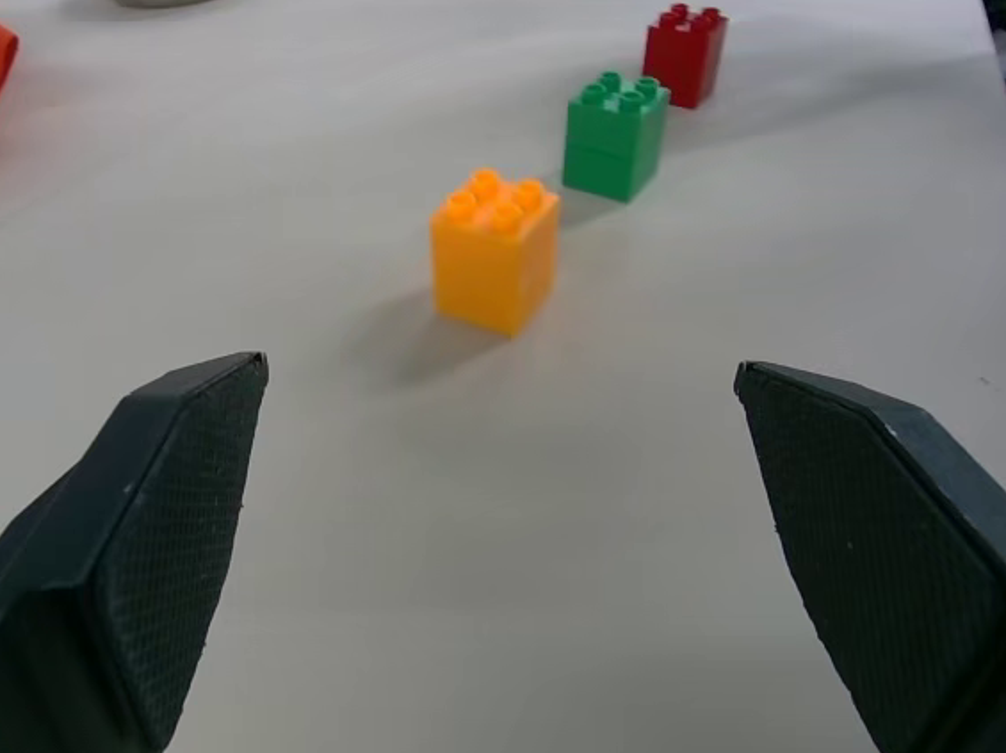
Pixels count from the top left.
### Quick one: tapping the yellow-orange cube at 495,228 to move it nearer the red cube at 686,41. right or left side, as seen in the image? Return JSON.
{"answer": "left"}

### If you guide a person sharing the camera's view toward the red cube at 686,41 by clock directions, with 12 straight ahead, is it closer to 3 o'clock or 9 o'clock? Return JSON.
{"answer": "3 o'clock"}

